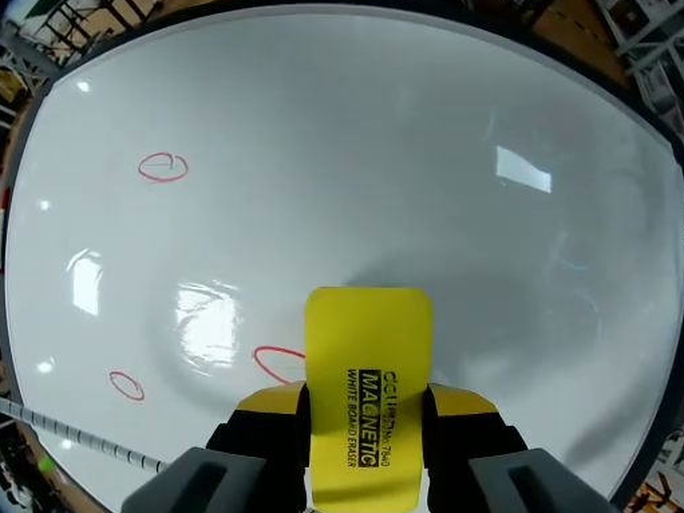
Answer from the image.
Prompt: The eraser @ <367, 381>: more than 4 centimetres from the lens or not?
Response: yes

